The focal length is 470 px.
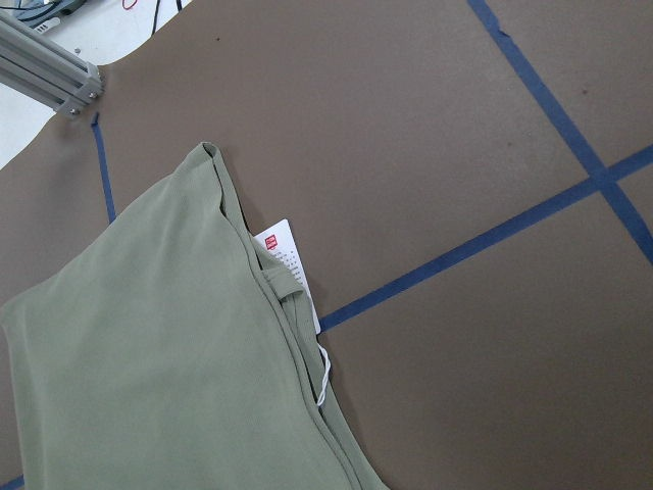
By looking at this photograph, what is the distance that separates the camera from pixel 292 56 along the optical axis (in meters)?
0.433

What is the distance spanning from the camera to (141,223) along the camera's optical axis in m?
0.474

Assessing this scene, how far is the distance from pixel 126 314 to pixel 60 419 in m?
0.120

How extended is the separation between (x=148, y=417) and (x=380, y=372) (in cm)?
21.5

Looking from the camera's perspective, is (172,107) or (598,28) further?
(172,107)

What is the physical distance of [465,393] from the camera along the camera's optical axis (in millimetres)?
294

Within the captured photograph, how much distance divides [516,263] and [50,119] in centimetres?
59.1

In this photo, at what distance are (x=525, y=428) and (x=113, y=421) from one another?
344 mm

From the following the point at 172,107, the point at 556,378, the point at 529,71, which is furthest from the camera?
the point at 172,107

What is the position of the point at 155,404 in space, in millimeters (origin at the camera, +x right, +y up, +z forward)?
(-147, -138, 404)

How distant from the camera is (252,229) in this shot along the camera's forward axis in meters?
0.406

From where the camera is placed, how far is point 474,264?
0.310 m

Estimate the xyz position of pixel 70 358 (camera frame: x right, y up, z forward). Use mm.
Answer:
(-257, -116, 472)

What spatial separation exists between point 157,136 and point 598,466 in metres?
0.468

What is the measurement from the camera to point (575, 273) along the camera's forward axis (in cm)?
28.1

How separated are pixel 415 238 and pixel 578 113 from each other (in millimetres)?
130

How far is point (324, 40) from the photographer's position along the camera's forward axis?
1.375 ft

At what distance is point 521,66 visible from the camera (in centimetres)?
32.8

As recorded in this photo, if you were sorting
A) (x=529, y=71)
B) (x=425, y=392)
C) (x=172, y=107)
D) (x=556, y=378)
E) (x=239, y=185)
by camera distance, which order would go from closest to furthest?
(x=556, y=378), (x=425, y=392), (x=529, y=71), (x=239, y=185), (x=172, y=107)

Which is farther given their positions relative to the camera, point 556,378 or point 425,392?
point 425,392

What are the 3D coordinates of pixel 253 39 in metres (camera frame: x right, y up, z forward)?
(-0.073, 0.200, 0.463)

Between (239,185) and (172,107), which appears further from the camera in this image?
(172,107)

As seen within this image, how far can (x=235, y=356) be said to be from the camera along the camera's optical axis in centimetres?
37.6
